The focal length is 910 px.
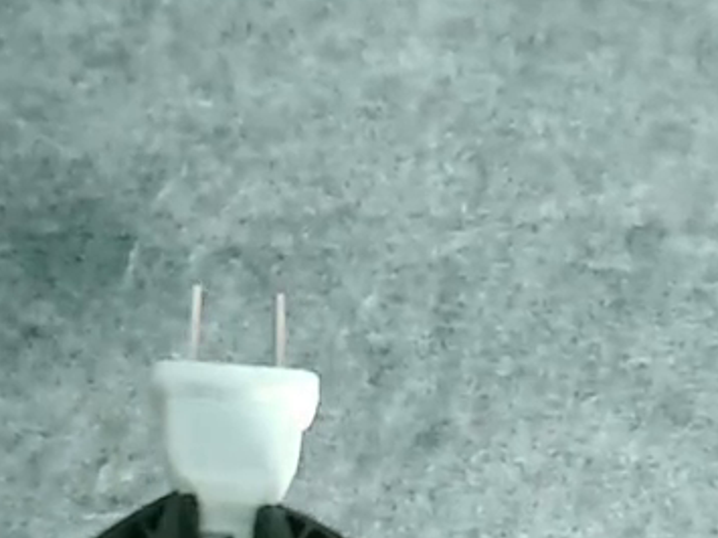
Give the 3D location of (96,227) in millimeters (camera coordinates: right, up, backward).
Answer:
(-51, 8, -175)

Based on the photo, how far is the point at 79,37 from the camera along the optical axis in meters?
0.173

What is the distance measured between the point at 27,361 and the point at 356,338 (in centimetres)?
6.5

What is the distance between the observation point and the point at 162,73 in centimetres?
17.6

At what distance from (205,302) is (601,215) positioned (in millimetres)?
82

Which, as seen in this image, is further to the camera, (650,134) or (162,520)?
(650,134)

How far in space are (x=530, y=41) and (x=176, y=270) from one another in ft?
0.271

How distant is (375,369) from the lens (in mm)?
184

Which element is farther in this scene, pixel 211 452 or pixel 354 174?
pixel 354 174

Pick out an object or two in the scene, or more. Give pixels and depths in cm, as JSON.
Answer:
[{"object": "white plug", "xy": [235, 425], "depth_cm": 12.8}]

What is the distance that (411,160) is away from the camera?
0.603ft

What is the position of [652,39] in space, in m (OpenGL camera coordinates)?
(0.058, 0.045, -0.190)

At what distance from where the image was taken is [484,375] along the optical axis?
0.614 feet

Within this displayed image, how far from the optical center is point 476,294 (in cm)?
18.6

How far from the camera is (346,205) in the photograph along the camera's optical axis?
18.2 centimetres

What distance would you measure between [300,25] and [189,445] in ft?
0.296

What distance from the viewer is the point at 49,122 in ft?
0.568
